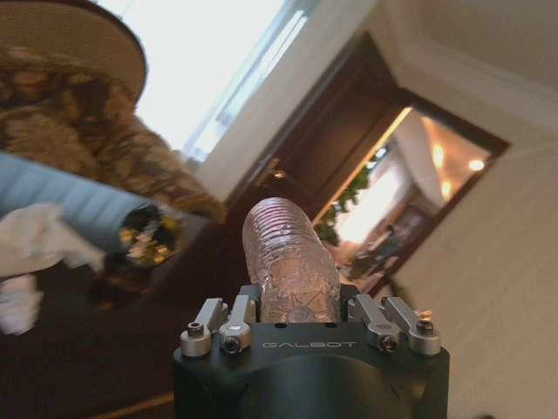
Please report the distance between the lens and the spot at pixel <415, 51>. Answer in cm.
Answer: 275.3 centimeters, roughly.
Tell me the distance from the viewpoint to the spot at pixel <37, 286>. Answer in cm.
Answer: It's about 36.9 centimeters away.
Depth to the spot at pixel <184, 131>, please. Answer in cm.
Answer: It's 293.0 centimeters away.
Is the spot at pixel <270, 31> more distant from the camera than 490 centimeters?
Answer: No
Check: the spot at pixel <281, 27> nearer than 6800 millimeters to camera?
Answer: Yes
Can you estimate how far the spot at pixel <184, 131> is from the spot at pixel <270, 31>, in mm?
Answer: roughly 1113 millimeters
